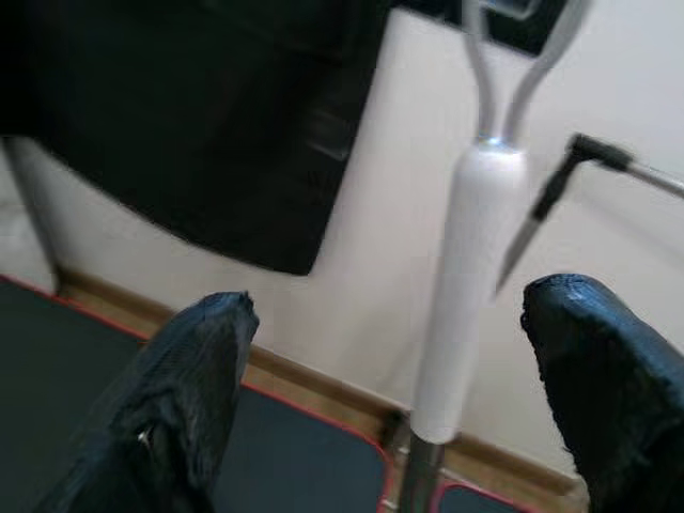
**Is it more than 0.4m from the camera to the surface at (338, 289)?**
yep

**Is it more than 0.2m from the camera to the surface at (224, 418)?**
nope

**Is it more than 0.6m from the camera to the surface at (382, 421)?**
yep

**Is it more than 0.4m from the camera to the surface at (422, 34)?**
yep

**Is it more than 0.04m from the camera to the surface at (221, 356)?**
yep

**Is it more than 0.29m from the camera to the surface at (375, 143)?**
yep

